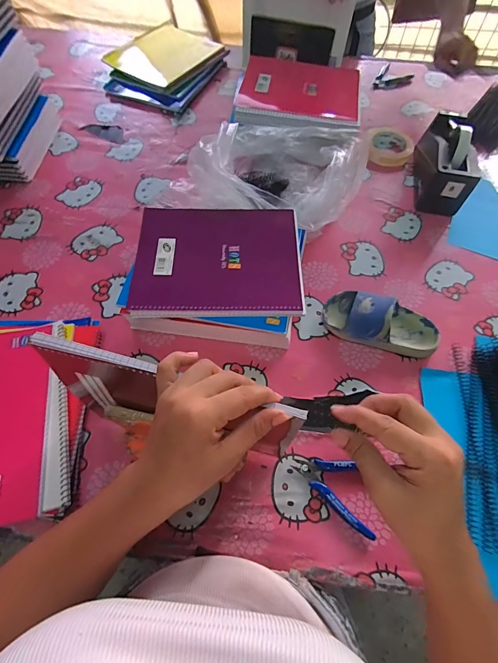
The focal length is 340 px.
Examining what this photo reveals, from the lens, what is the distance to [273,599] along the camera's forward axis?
10.93 inches

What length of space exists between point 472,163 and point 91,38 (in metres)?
1.047

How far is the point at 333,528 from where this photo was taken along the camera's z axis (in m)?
0.418

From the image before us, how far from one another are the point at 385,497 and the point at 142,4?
78.29 inches

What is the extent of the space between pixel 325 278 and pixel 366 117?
512 millimetres

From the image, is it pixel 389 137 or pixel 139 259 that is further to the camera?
pixel 389 137

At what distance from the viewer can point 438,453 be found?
0.229 metres

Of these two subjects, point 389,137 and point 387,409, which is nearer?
point 387,409

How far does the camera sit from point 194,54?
3.165ft

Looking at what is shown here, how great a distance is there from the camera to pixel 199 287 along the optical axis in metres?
0.495

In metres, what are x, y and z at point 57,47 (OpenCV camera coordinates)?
(-0.539, -0.799, 0.957)

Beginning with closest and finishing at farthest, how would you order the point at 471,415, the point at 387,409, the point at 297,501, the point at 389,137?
the point at 387,409 < the point at 297,501 < the point at 471,415 < the point at 389,137

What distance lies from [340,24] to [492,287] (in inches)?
27.18

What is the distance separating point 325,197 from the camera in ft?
1.868

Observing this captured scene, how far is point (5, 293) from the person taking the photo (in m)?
0.559

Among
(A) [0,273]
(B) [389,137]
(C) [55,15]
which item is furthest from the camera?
(C) [55,15]

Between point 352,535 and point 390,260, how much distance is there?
451mm

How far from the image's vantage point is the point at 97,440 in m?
0.461

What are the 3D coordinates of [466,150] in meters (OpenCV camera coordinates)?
(0.395, -0.328, 0.617)

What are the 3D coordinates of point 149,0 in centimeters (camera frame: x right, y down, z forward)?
(-41.8, -138.6, 142.4)

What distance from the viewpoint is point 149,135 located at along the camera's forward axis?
770mm

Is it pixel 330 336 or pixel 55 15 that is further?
pixel 55 15

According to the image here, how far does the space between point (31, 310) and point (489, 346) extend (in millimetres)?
725
